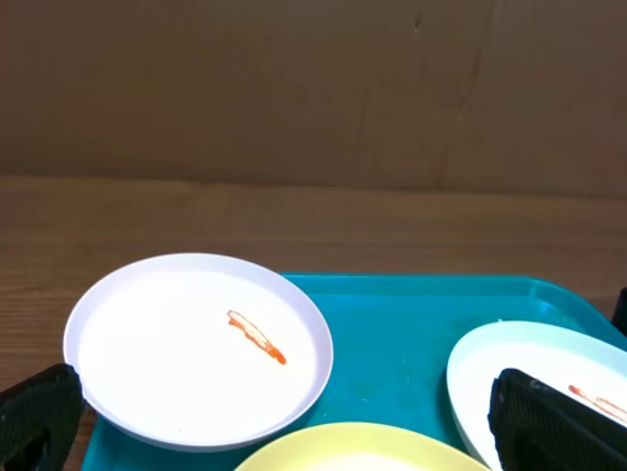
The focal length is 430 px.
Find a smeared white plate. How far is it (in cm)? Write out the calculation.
Location: (199, 391)
Opposite edges: (64, 352), (332, 352)
Size in pixels = 332 − 64 = 268 px
Actual size ≈ 17.8 cm
Distance = focal length × actual size / size in pixels = 430 × 17.8 / 268 = 28.6 cm
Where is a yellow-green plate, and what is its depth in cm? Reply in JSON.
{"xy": [346, 445], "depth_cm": 24.6}
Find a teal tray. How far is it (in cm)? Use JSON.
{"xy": [399, 315], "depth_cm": 37.8}
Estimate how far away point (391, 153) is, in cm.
61.7
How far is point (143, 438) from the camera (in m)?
0.227
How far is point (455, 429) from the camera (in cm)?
28.0
